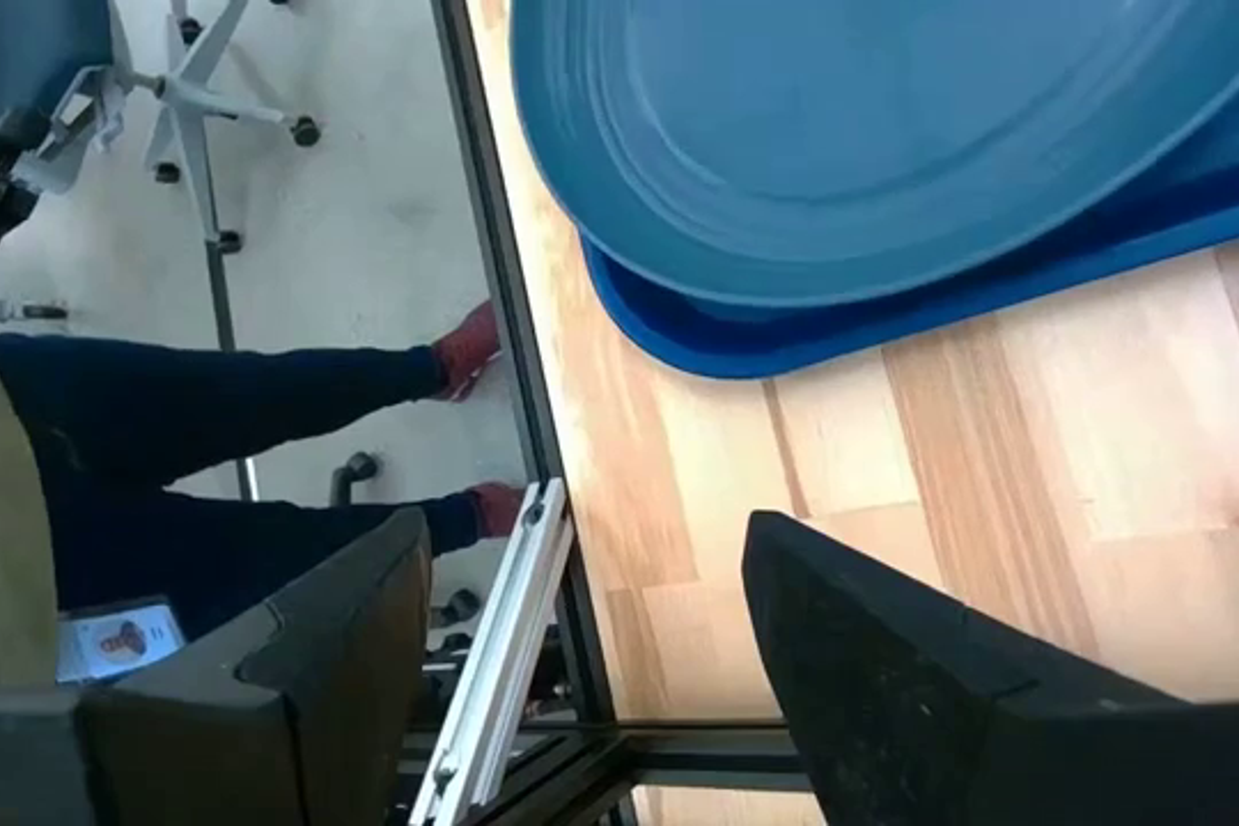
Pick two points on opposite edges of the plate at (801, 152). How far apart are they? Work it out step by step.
Real span ~ 20.5 cm
Edges: (535, 153), (1164, 153)
Span in the image = 1164 - 535 = 629 px
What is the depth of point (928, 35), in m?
0.25
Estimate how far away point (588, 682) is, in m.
0.34
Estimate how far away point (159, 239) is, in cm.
239.6
